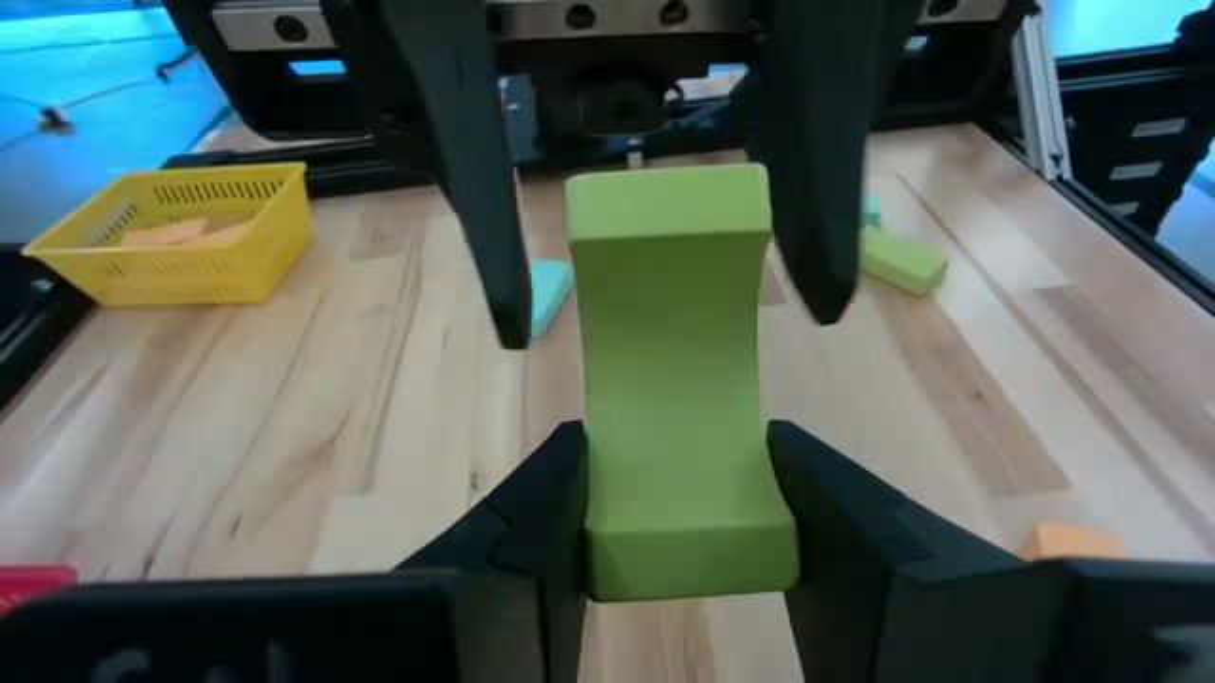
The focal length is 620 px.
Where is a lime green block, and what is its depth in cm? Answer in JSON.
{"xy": [690, 520], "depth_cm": 8.8}
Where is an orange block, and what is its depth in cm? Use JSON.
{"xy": [1056, 539], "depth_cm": 23.2}
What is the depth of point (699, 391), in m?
0.10
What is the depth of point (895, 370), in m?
0.34
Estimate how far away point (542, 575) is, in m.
0.07
